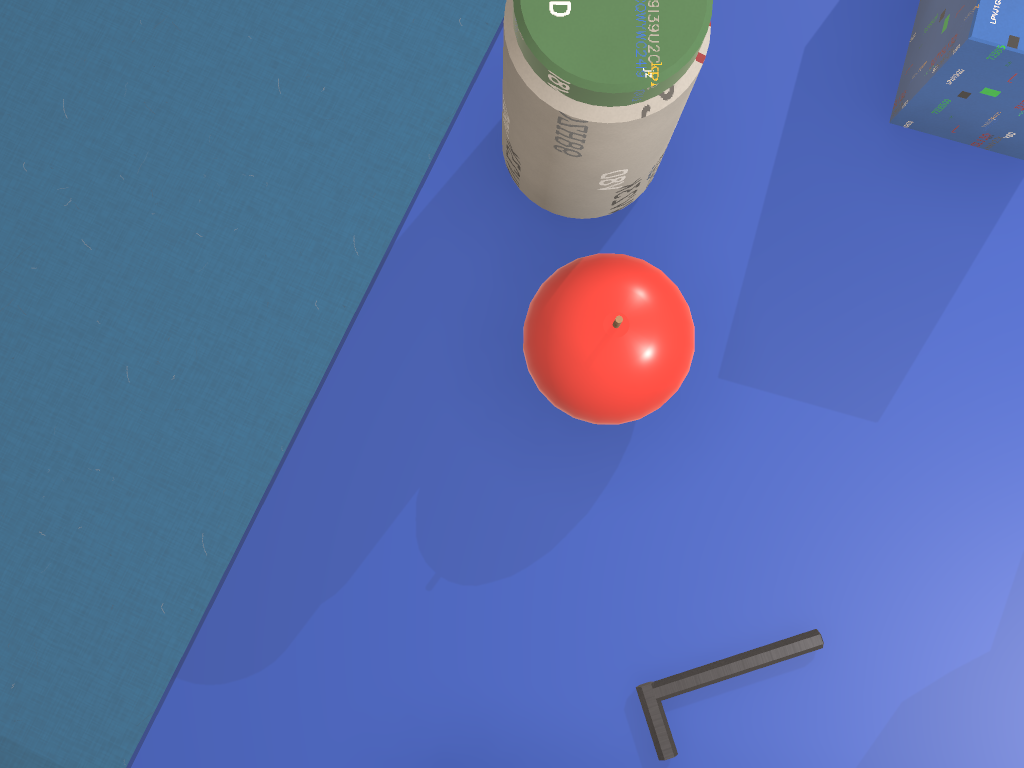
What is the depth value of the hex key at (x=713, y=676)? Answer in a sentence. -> Its depth is about 45.2cm.
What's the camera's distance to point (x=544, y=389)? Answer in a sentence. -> I'd say 43.6cm.
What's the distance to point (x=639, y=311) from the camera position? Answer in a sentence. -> The depth is 41.8cm.
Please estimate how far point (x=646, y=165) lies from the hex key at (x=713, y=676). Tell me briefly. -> Close to 19.2cm.
